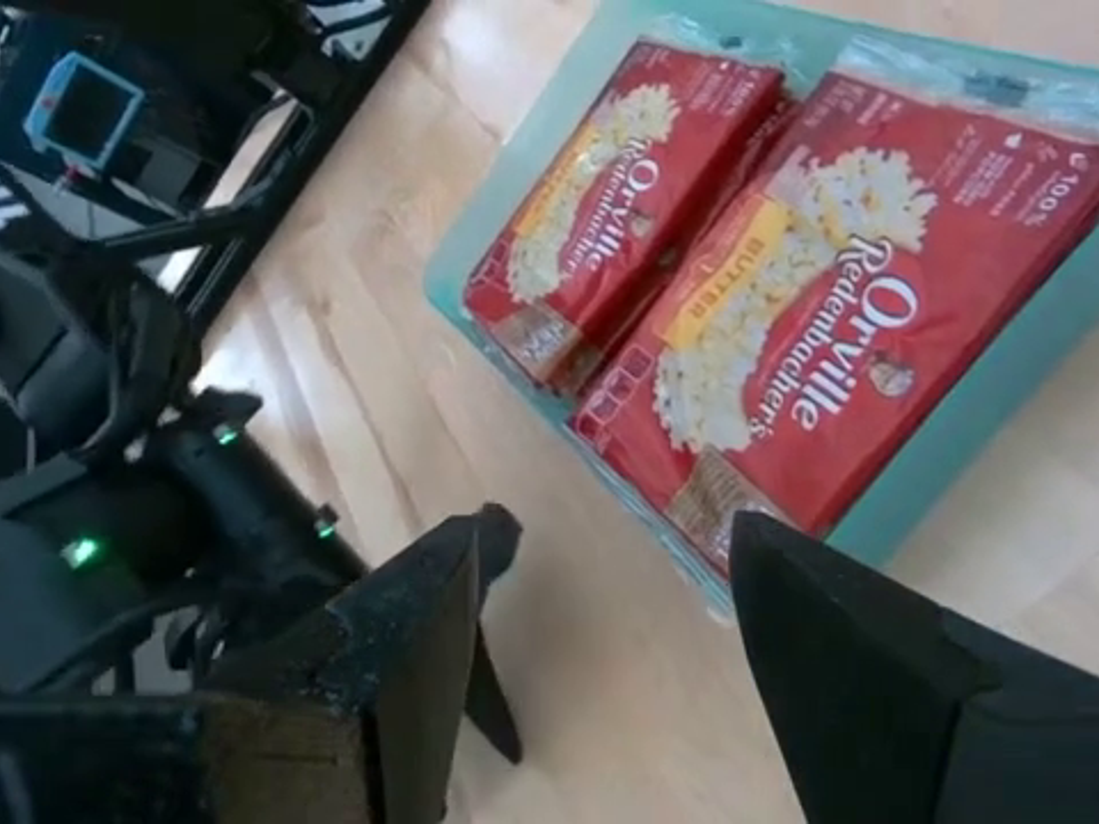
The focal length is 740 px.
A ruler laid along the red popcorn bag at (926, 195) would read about 0.168 m.
